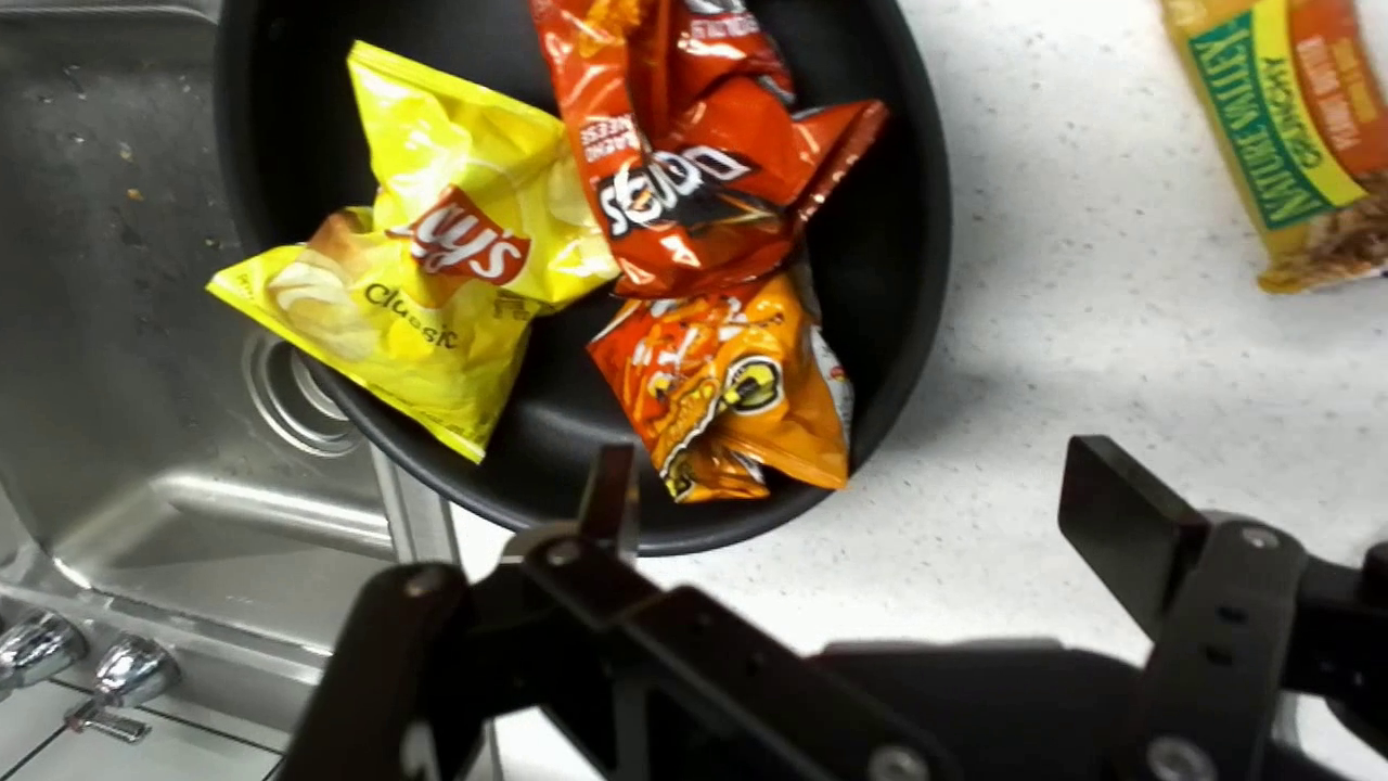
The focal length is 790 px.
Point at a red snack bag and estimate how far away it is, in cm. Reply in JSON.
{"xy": [710, 169], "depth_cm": 25.0}
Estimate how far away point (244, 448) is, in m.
0.641
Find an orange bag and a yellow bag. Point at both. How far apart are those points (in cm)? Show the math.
Orange bag: at (720, 367), depth: about 27.6 cm
Yellow bag: at (412, 291), depth: about 28.9 cm
Offset across the image: about 11.5 cm
Depth offset = 28.9 - 27.6 = 1.3 cm
Total distance = sqrt(offset across the image^2 + depth offset^2) = sqrt(11.5^2 + 1.3^2) = 11.6 cm
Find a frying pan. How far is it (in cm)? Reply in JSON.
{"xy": [296, 164], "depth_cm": 33.5}
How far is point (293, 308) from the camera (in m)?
0.300
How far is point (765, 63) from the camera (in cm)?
25.0
